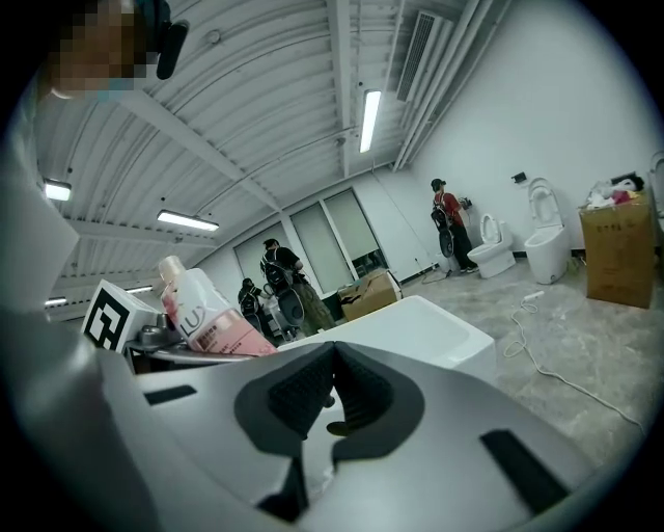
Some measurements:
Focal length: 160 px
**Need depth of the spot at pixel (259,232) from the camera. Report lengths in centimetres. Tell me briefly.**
Roughly 388 centimetres from the viewpoint.

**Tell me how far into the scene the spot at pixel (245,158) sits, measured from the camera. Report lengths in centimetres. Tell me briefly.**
Depth: 191 centimetres.

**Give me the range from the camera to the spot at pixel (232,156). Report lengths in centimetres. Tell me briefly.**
Somewhere near 174 centimetres.

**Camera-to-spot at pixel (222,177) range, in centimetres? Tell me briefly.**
Depth: 200 centimetres.

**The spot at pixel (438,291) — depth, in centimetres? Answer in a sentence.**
The camera is 224 centimetres from the spot at pixel (438,291).

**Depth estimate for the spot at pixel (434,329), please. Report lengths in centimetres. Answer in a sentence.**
It's 75 centimetres away.

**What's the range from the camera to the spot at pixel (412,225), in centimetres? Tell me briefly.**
349 centimetres, roughly.

